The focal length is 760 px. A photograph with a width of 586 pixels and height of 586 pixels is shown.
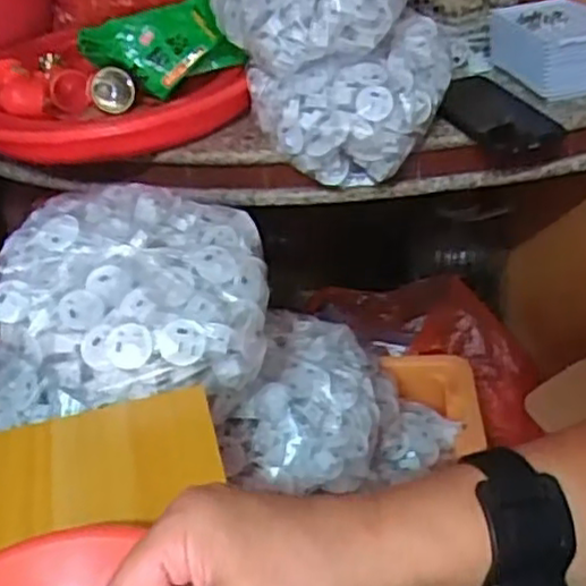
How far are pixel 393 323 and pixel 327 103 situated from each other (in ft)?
1.570

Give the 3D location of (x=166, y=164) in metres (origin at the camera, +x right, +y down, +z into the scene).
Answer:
(-0.129, -0.130, 0.764)

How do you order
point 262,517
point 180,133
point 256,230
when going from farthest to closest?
point 180,133 > point 256,230 > point 262,517

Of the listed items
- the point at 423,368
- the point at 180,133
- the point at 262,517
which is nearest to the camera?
the point at 262,517

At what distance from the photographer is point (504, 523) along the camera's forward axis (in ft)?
0.995

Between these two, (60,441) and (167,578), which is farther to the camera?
(60,441)

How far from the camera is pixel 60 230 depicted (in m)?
0.592

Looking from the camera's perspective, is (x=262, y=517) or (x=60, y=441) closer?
(x=262, y=517)

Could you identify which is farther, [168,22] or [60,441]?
[168,22]

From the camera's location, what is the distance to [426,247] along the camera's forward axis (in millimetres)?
1241

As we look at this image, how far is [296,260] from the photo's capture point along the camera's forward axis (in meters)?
1.256

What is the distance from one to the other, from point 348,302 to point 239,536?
839mm

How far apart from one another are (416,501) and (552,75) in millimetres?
591

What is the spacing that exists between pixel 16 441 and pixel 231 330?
16.4 cm

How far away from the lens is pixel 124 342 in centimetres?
54.2

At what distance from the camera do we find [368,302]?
3.689 feet

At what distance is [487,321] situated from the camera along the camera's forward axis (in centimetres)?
102.2

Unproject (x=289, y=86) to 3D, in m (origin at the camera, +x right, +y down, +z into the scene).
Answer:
(-0.003, -0.192, 0.694)

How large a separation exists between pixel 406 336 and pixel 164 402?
59.8 cm

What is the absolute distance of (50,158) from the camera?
71.9cm

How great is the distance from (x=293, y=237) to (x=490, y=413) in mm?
426

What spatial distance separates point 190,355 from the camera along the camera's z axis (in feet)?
1.785

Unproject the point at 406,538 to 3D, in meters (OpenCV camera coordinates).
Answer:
(0.044, 0.096, 0.301)
